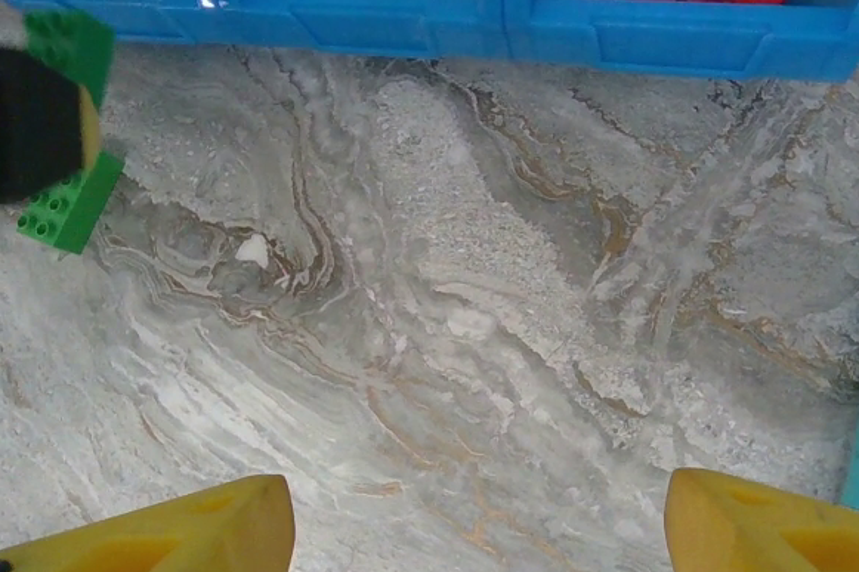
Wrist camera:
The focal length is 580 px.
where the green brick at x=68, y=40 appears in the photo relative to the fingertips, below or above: above
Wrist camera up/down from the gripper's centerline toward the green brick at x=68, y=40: up
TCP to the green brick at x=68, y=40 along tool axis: 21.8 centimetres
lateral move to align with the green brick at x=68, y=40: left: 18.7 centimetres
